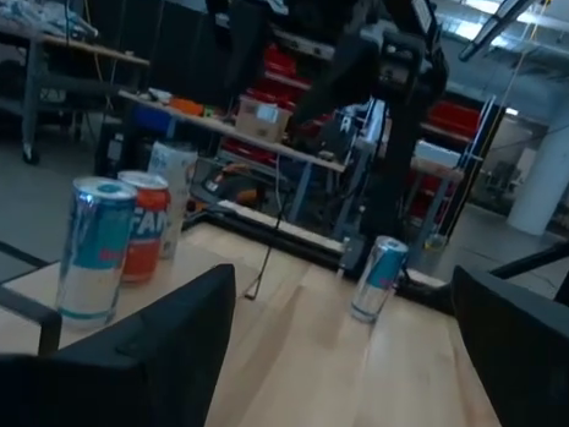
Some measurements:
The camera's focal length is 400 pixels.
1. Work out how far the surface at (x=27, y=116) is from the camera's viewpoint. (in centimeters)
371.8 centimeters
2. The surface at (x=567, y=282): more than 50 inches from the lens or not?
No
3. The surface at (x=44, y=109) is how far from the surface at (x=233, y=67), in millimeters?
4362 millimeters
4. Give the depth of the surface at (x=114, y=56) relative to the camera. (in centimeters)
441.7 centimeters
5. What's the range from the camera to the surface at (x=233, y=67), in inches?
11.5 inches
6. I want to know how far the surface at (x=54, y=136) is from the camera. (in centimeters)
456.1 centimeters
